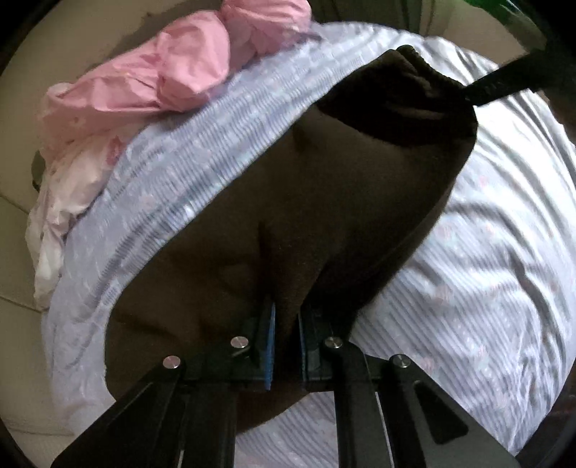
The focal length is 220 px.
In terms of distance to the camera, which is greater: the dark brown pants seen at <324, 202> or pixel <163, 261>?
Answer:
pixel <163, 261>
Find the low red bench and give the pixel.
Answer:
not visible
